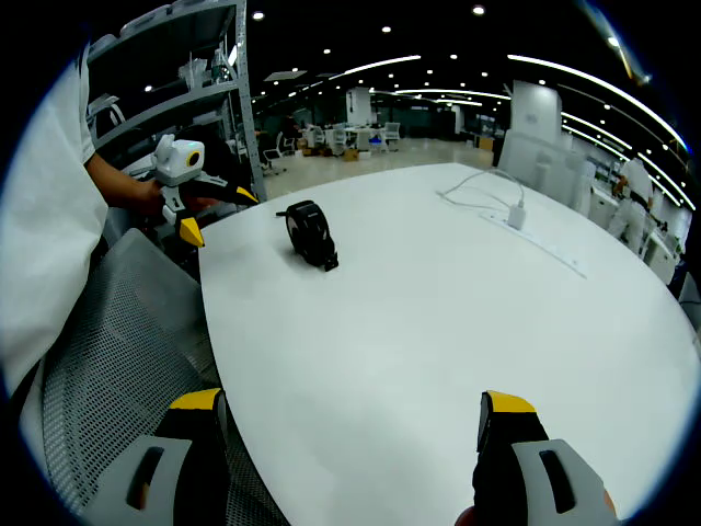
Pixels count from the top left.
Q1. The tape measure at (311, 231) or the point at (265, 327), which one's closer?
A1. The point at (265, 327).

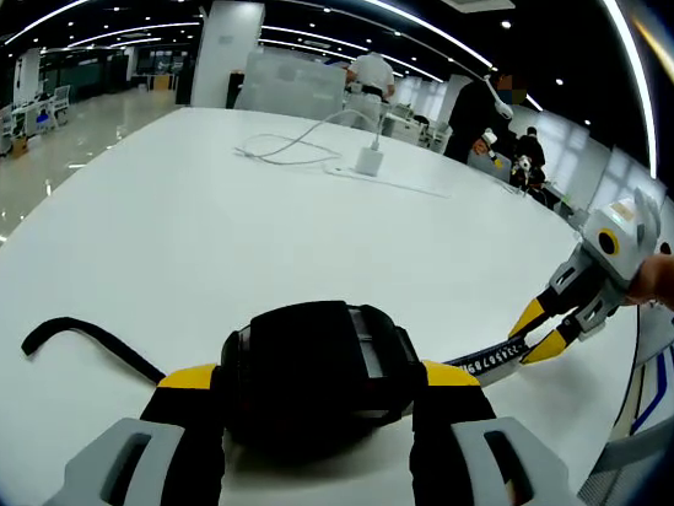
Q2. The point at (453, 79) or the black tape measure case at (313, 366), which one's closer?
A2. The black tape measure case at (313, 366).

